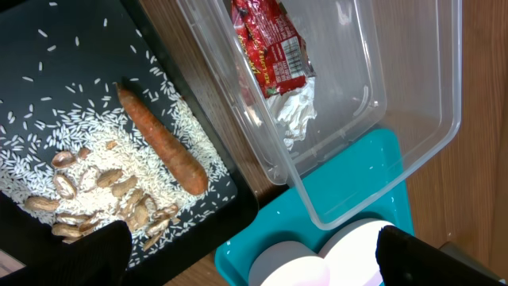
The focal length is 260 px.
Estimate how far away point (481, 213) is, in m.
0.604
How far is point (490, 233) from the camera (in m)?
0.655
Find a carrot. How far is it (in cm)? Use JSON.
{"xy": [182, 164], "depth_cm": 24.4}
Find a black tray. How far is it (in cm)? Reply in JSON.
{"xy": [28, 242], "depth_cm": 22.7}
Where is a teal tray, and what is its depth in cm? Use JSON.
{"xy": [282, 223], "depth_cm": 35.5}
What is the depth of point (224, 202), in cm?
30.6
